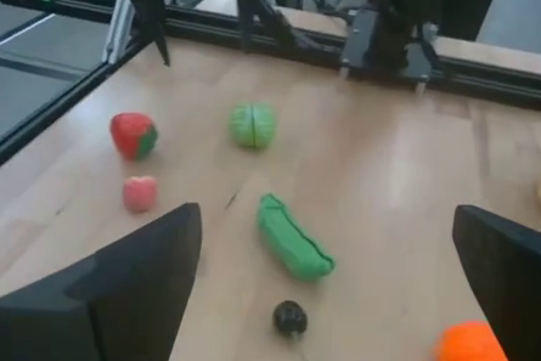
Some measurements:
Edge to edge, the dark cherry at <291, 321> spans 0.9 in.
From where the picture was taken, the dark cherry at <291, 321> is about 10.7 in away.
